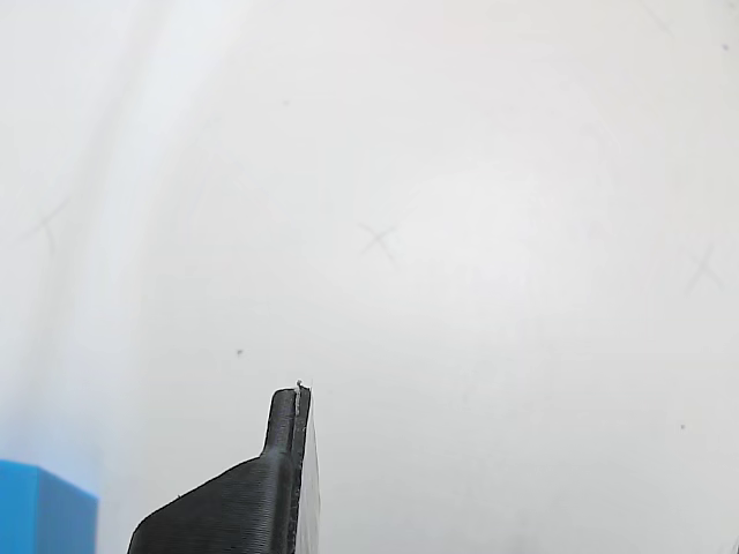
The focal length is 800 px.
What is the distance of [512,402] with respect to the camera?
0.719 feet

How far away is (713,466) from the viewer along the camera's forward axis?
21.7 centimetres

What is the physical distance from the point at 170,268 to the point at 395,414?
3.02 inches

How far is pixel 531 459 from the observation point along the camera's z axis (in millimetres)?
213

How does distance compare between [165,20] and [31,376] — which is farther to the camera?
[165,20]

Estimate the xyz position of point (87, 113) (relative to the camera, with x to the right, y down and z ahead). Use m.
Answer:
(-0.100, -0.055, 0.240)

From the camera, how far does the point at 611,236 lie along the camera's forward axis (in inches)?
9.56

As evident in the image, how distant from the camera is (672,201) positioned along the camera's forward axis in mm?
251

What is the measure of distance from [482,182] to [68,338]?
0.13 metres

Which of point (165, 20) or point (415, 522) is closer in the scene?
point (415, 522)

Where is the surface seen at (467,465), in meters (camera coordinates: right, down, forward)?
(0.021, 0.050, 0.211)

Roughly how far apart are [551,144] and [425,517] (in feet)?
0.41

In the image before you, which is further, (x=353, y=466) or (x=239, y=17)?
(x=239, y=17)

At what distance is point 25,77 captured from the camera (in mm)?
243

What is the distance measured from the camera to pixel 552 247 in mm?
239

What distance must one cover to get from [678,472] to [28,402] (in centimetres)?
19.1

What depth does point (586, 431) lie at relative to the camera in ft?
0.71
